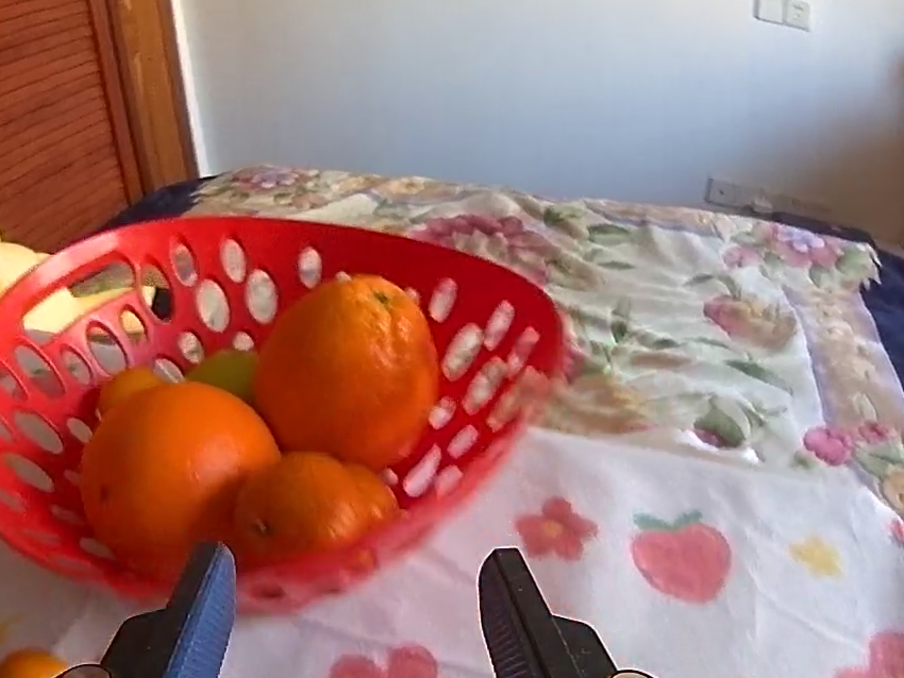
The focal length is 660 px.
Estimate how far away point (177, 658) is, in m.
0.09
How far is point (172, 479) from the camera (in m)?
0.22
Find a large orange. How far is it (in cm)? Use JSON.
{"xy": [347, 378], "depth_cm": 24.9}
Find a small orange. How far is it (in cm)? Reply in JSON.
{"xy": [21, 671], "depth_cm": 19.9}
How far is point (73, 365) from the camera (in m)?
0.30
